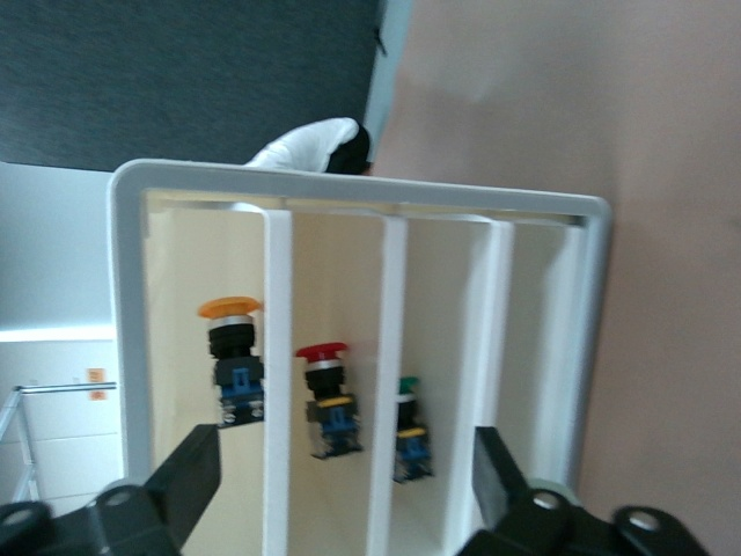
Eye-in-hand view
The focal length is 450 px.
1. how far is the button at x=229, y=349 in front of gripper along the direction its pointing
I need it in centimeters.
The button at x=229, y=349 is 12.0 centimeters ahead.
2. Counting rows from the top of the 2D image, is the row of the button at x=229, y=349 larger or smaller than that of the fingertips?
The row number is smaller for the button at x=229, y=349.
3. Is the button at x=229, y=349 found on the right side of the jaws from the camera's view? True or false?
False
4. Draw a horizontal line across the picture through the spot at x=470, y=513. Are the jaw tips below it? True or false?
False.
